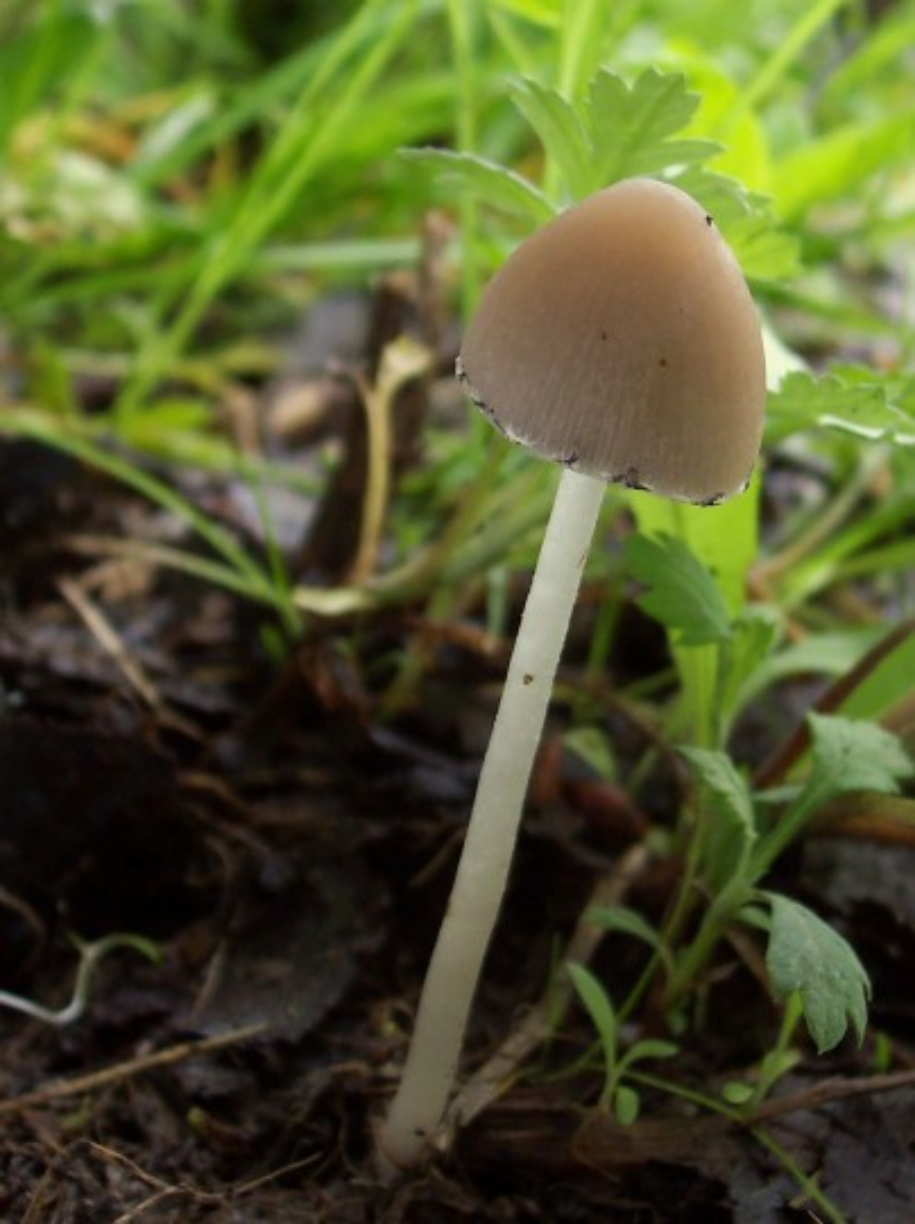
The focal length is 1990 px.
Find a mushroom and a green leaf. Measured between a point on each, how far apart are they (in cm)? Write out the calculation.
Mushroom: at (603, 411), depth ≈ 15.3 cm
Green leaf: at (816, 973), depth ≈ 16.4 cm
Offset across the image ≈ 4.9 cm
Depth offset = 16.4 - 15.3 = 1.1 cm
Distance = sqrt(offset across the image^2 + depth offset^2) = sqrt(4.9^2 + 1.1^2) = 5.0 cm
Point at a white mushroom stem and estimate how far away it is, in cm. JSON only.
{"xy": [494, 830], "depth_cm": 17.5}
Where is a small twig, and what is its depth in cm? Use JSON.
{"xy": [546, 1000], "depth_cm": 19.7}
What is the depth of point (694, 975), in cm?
19.4
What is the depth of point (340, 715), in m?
0.23
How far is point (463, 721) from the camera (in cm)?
22.7
